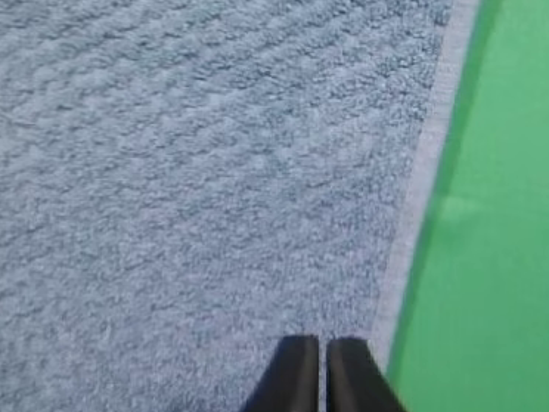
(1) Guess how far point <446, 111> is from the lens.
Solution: 8.5 in.
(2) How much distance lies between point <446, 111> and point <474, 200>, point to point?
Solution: 1.1 in.
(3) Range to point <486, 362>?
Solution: 8.5 in.
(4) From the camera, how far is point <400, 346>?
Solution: 8.6 in.
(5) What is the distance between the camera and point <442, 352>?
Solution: 8.6 in.
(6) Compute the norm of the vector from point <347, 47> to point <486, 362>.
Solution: 4.1 in.
